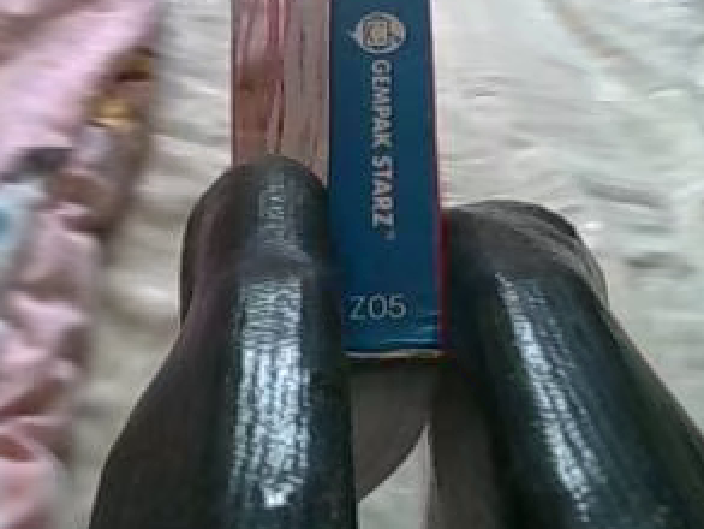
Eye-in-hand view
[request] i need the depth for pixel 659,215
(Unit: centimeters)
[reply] 64.2 centimeters
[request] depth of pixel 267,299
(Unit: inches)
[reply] 2.9 inches
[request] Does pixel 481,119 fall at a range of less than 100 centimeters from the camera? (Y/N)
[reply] Y
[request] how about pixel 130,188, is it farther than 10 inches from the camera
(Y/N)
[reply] Y
